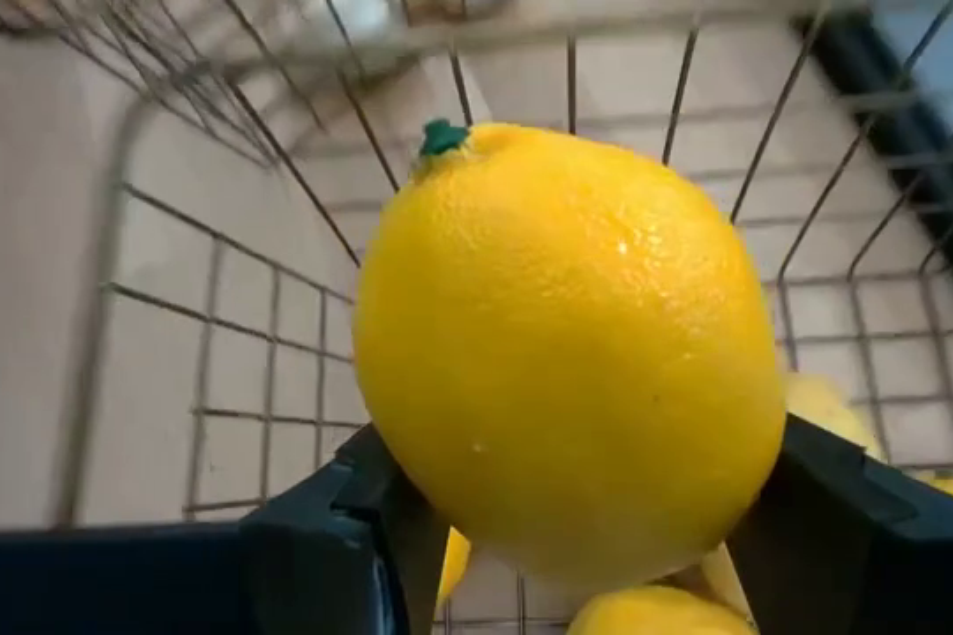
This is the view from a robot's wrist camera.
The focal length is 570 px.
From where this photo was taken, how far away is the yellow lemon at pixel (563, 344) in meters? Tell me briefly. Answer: I'd estimate 0.063 meters.
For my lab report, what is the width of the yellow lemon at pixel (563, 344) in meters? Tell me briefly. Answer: Approximately 0.058 meters.
